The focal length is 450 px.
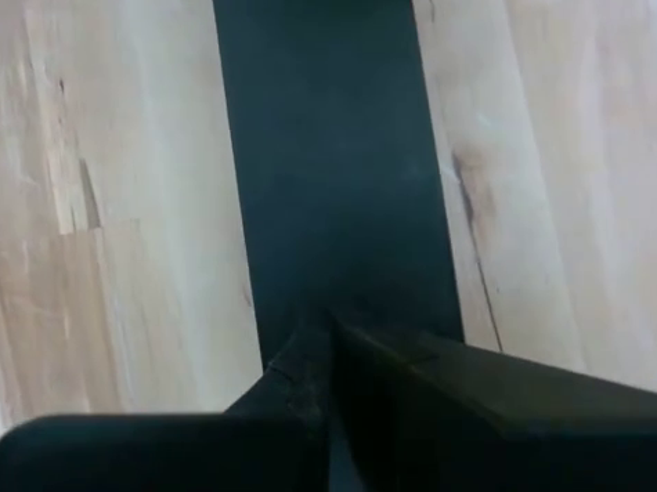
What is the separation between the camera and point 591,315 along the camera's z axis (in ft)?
0.519

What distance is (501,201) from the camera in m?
0.160

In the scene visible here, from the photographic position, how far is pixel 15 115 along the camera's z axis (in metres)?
0.169

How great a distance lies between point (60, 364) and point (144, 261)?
0.176 feet

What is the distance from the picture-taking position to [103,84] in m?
0.168

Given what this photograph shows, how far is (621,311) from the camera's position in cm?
15.8

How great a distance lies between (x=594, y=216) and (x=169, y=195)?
0.150 m

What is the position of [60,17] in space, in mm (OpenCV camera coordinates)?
(-107, -92, 169)

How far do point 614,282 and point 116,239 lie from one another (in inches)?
7.00

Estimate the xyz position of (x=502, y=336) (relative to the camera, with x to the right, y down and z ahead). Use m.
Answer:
(0.059, 0.031, 0.159)

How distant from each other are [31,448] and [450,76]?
6.40 inches

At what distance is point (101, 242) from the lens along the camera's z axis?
167 mm

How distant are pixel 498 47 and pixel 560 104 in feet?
0.094

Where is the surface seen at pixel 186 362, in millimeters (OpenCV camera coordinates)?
(-54, 44, 164)

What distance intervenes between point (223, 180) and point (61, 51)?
0.086 meters

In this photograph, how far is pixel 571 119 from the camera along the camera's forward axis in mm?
160

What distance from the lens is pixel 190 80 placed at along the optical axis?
16.6 centimetres

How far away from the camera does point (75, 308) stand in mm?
167
